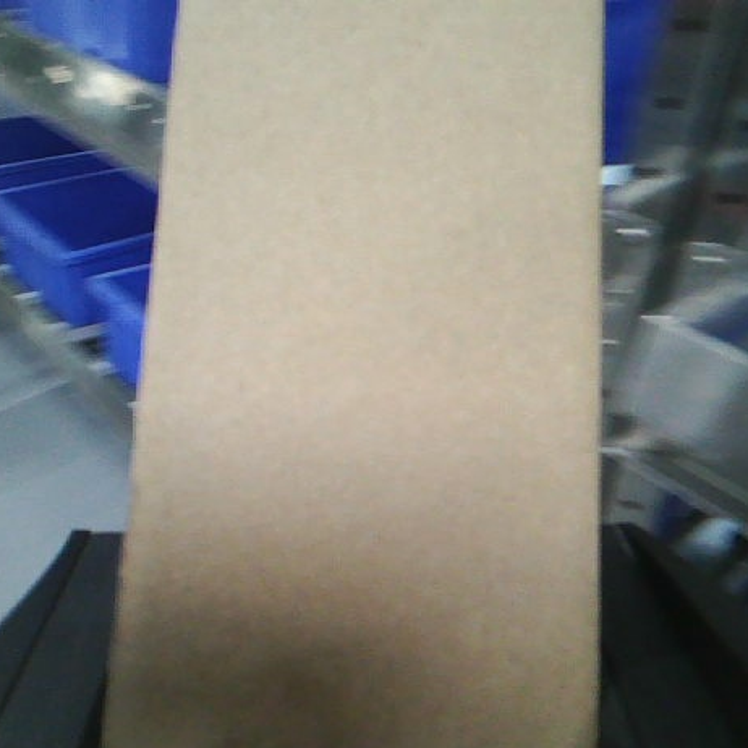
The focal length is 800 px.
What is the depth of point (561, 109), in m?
0.092
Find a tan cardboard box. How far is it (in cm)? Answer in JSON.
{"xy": [368, 389], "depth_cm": 8.6}
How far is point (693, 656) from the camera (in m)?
0.096
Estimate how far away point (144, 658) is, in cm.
8.0
